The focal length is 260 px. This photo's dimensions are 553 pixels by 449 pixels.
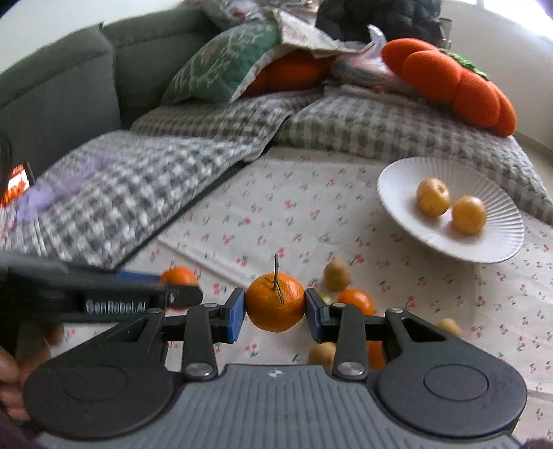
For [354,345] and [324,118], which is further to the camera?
[324,118]

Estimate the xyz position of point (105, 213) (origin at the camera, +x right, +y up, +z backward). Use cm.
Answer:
(-23.7, 3.0, -30.3)

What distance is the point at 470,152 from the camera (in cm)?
32.7

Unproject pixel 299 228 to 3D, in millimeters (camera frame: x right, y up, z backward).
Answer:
(32, 8, -321)

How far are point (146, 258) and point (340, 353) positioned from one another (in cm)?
30.8

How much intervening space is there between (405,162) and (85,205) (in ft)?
1.578

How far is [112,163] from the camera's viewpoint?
1.300 feet

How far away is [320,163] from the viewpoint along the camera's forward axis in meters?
0.417

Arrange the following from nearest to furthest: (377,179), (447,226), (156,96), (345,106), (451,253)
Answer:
(451,253), (447,226), (377,179), (345,106), (156,96)

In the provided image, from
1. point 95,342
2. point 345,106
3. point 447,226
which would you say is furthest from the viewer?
point 345,106

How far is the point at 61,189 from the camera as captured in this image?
1.138 feet

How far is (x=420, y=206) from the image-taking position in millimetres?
291

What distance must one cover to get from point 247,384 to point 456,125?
549 mm

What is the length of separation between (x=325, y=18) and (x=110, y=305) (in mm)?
1309

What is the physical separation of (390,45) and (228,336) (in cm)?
64.1

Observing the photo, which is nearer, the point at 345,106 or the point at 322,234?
the point at 322,234

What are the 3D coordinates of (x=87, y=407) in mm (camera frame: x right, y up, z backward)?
(-40, -37, -34)

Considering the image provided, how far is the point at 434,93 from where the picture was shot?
37.9cm

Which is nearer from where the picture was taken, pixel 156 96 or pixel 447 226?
pixel 447 226

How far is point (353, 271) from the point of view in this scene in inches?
10.35

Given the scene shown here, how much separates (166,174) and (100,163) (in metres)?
0.182

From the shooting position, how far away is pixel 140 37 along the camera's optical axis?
0.611m

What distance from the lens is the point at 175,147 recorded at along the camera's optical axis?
0.416 metres
